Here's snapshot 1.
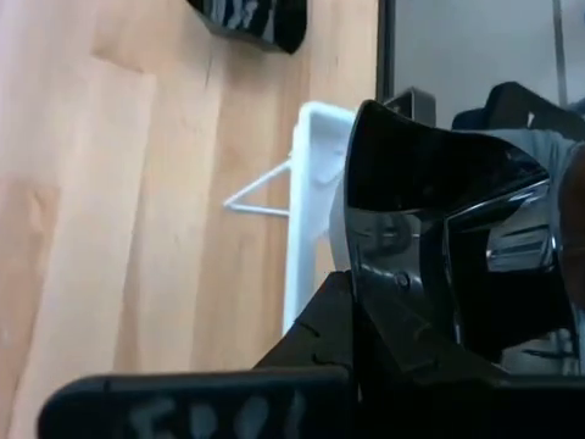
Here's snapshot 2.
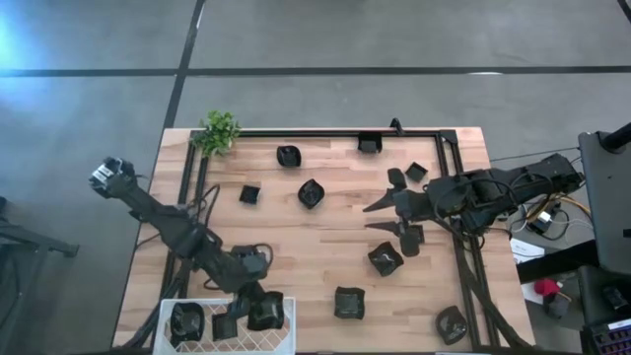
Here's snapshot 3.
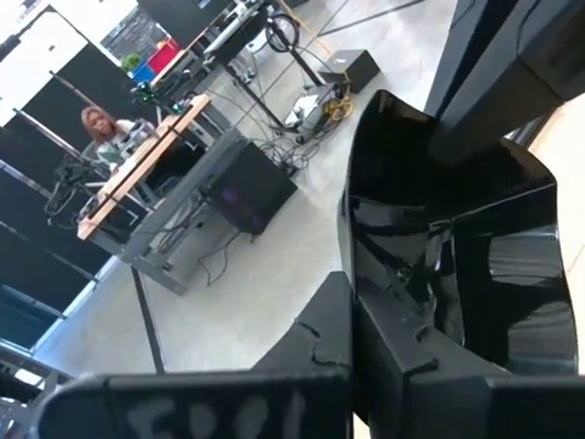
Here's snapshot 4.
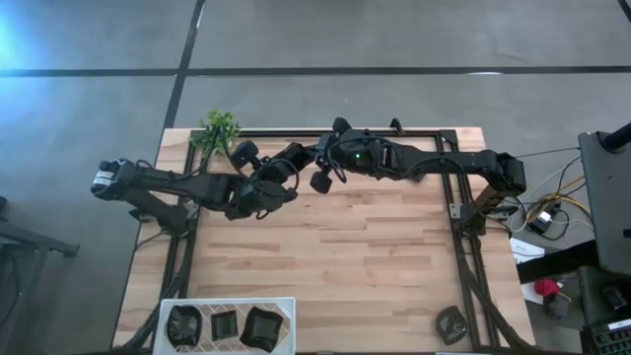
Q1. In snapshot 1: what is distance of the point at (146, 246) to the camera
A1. Roughly 10.5 inches.

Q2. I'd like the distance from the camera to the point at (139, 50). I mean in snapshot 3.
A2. Approximately 146.5 inches.

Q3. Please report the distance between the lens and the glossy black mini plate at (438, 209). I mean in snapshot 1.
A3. The glossy black mini plate at (438, 209) sits about 5.2 inches away.

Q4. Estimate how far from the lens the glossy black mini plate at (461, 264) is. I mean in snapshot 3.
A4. I'd say 5.4 inches.

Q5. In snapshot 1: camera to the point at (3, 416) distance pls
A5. Roughly 8.8 inches.

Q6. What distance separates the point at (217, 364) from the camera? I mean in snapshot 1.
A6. I'd estimate 10.7 inches.

